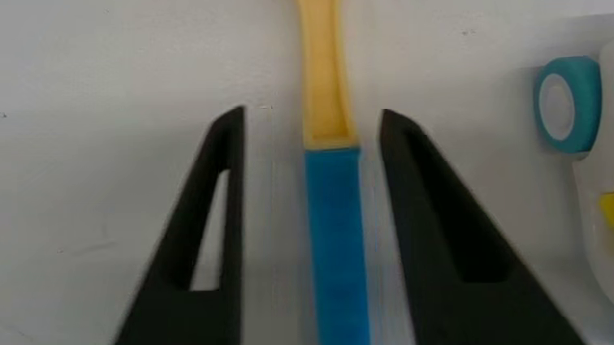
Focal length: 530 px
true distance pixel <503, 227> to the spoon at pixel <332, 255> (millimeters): 53
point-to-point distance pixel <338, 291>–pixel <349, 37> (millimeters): 71
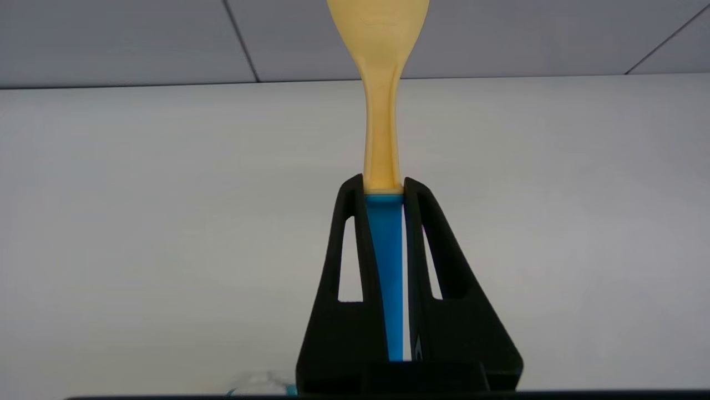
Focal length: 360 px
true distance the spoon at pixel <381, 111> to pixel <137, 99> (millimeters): 362
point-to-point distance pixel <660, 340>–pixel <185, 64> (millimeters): 515
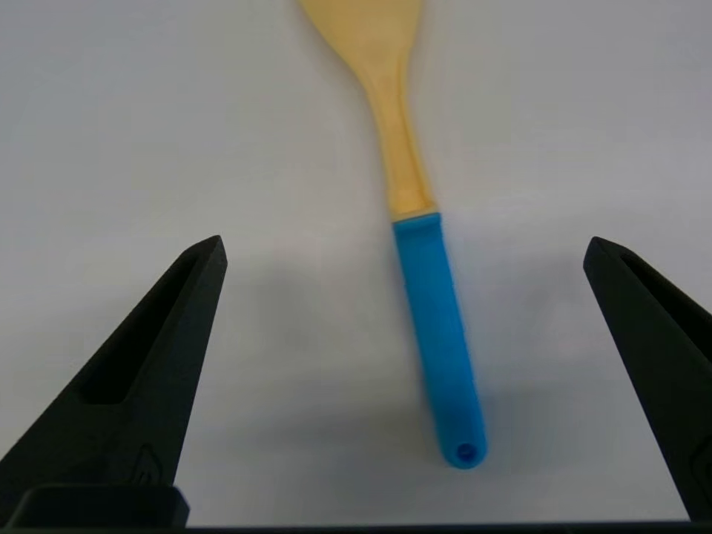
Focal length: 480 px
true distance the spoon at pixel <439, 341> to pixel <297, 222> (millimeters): 59
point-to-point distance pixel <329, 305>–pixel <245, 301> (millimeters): 28
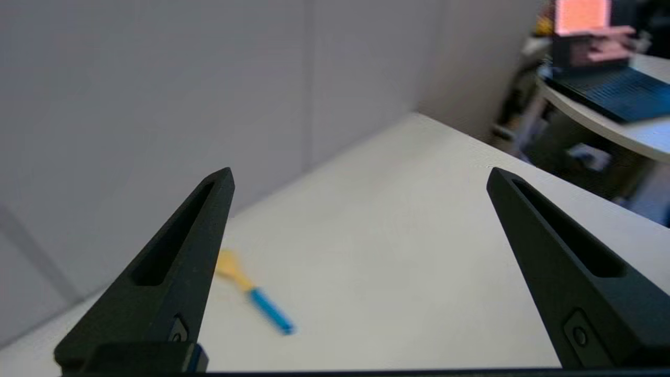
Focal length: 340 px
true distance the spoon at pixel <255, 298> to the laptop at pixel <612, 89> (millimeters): 1126
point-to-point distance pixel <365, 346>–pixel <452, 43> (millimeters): 727
